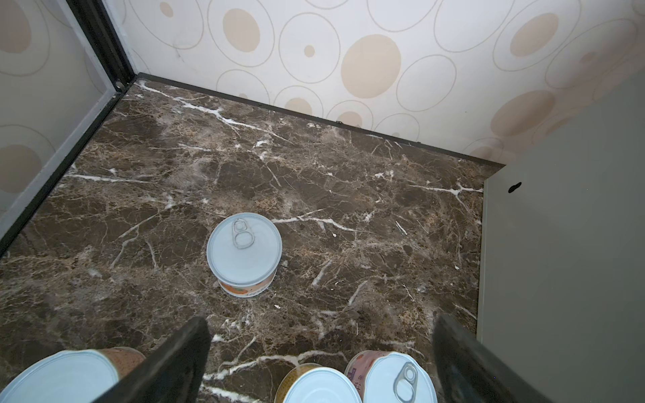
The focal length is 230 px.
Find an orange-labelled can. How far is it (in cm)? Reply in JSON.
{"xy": [244, 251], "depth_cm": 23.6}
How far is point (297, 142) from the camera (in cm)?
40.6
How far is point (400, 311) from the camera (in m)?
0.307
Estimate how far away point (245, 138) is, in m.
0.384
